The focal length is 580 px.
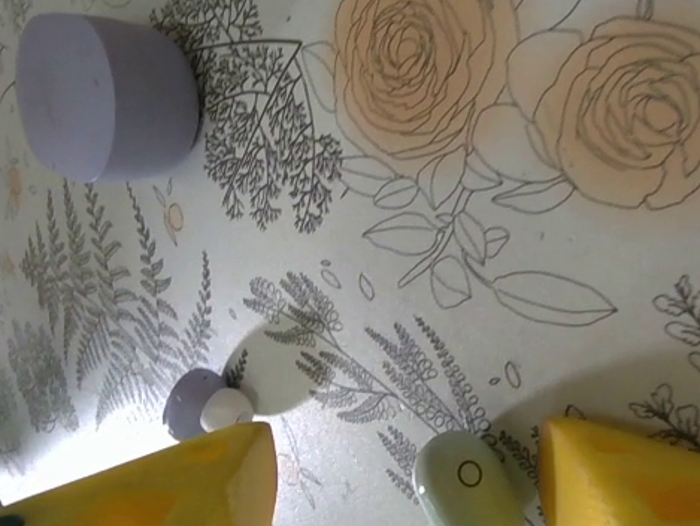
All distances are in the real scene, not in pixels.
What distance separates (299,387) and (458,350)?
48 mm

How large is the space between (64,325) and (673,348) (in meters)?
0.223

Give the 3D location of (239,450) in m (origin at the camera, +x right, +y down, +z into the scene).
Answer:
(-0.015, 0.025, 0.082)

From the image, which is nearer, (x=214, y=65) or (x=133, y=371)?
(x=214, y=65)

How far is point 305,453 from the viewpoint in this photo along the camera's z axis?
143mm

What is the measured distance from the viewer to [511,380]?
9.9cm

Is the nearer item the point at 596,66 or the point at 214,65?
the point at 596,66

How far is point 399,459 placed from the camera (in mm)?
121

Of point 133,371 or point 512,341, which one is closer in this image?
point 512,341

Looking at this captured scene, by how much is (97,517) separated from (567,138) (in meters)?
0.080

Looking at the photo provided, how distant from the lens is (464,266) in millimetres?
101

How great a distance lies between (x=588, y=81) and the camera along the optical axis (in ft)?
0.263

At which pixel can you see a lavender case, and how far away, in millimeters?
(109, 97), 129 millimeters

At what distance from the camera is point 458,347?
0.105 metres

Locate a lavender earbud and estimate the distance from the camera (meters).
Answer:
(200,404), 0.151 meters

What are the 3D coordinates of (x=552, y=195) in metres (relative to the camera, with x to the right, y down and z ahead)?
(0.031, -0.010, 0.087)

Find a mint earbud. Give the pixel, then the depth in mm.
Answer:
(469,495), 96 mm

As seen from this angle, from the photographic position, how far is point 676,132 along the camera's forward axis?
0.073m

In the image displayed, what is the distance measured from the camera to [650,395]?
8.2 cm

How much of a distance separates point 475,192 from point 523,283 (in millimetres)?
17
